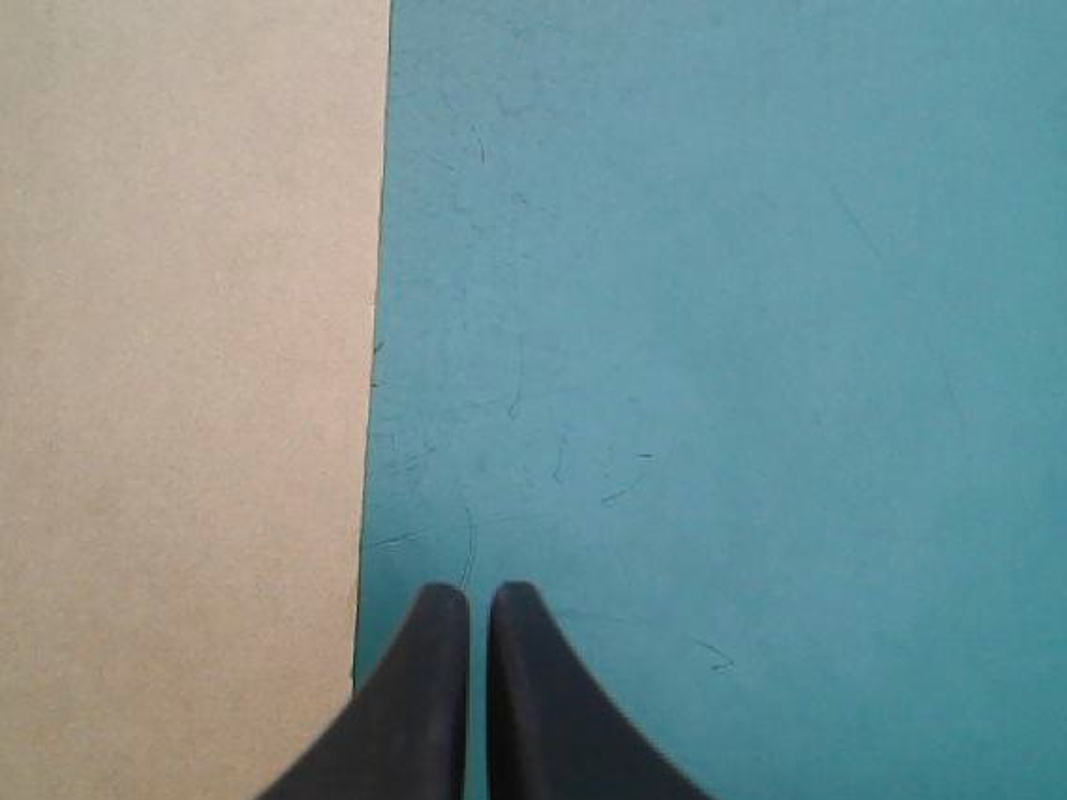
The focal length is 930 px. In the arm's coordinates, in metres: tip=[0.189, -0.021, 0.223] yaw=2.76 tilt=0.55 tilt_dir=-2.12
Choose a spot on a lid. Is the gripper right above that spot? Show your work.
Lid: at (111, 376)
Going straight down, the gripper lands at: (414, 607)
Error right in the picture ~ -0.088 m
Error up in the picture ~ 0.065 m
Picture right, in the arm's axes = (cos(yaw), sin(yaw)) = (cos(2.76), sin(2.76)) = (-0.928, 0.372)
Picture up, in the arm's axes = (-sin(yaw), cos(yaw)) = (-0.372, -0.928)
Move = error right * picture right + error up * picture up = -0.088 * (-0.928, 0.372) + 0.065 * (-0.372, -0.928) = (0.057, -0.093) m
New position = tip + move = (0.189, -0.021) + (0.057, -0.093) = (0.246, -0.114) m
Length of the move = sqrt(0.057**2 + (-0.093)**2) = 0.109 m
Lined up (within 0.02 m)? 0.109 >= 0.02, so no
